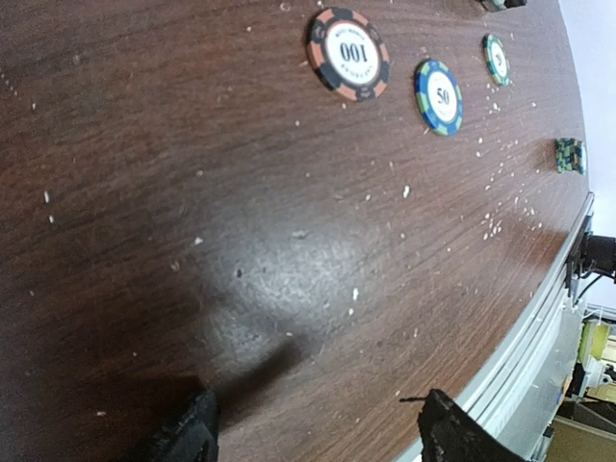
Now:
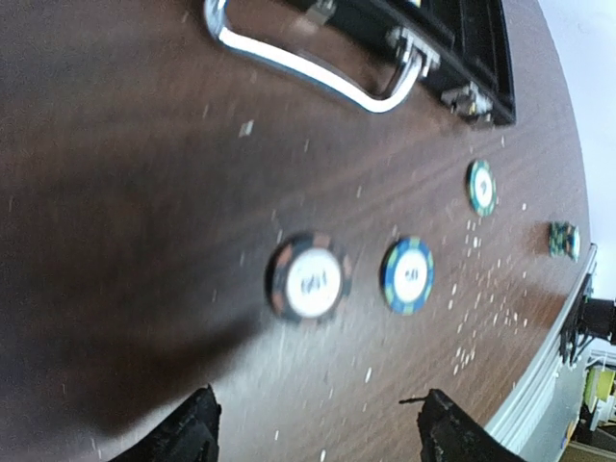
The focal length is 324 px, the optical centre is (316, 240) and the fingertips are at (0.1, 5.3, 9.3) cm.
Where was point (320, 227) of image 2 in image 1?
[357, 10]
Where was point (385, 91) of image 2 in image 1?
out of view
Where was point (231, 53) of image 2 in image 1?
out of view
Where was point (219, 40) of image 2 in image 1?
out of view
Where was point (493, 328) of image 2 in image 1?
[515, 209]
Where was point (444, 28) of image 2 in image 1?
out of view
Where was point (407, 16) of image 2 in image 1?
out of view
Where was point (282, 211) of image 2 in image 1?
out of view
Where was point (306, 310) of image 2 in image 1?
[346, 74]
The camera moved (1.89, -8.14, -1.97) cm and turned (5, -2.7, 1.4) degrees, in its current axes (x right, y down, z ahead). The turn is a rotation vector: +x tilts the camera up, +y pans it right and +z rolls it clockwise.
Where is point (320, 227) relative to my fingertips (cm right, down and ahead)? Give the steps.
In image 1: (357, 10)
Lens distortion: too large to triangulate
Depth ≈ 13.9 cm
Right of the camera = (x - centre x) * depth / focal length = (320 - 316) * 13.9 / 324 = 0.2 cm
Down from the camera = (y - centre y) * depth / focal length = (227 - 240) * 13.9 / 324 = -0.6 cm
Offset = (right, down, depth) - fingertips = (0.2, -0.6, 13.9) - (0.1, 5.3, 9.3) = (0.1, -5.9, 4.6) cm
Would the fingertips close on that exact spot? no
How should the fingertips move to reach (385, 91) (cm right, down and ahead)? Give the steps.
In image 1: out of view, so can't triangulate
Depth ≈ 14.7 cm
Right of the camera ≈ 3.4 cm
Down from the camera ≈ -7.4 cm
Offset = (right, down, depth) - fingertips = (3.4, -7.4, 14.7) - (0.1, 5.3, 9.3) = (3.3, -12.7, 5.4) cm
Would the fingertips close on that exact spot? no
